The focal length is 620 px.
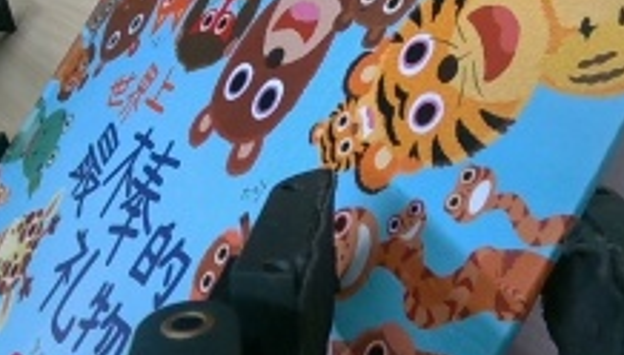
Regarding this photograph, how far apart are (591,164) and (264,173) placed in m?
0.086

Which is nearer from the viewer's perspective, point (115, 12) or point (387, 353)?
point (387, 353)

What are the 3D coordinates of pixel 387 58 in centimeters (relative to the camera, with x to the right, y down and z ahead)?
(1.6, -2.4, 12.6)

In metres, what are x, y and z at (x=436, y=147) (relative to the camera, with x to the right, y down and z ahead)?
(0.020, -0.005, 0.098)

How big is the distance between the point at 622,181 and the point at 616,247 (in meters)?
0.086

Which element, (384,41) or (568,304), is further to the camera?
(384,41)

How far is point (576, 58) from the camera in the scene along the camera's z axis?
8.4 cm

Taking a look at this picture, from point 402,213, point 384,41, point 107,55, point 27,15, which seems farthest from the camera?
point 27,15

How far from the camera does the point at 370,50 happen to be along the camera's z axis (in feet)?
0.441

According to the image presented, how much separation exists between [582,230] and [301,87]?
3.59 inches

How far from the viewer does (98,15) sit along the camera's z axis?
287 mm

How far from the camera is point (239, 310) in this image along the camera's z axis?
2.88 inches

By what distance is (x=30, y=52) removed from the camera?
1.114 feet

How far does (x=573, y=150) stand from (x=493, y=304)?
2.3 centimetres

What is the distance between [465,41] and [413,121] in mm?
16

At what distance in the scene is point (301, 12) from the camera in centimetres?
17.1

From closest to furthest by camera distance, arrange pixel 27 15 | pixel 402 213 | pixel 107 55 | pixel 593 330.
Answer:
1. pixel 593 330
2. pixel 402 213
3. pixel 107 55
4. pixel 27 15

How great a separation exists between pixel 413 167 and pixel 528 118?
0.021 meters

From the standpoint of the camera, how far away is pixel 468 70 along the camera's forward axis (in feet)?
0.328

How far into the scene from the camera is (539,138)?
84mm

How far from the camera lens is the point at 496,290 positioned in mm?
80

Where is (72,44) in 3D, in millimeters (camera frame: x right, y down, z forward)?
(-114, -65, 317)
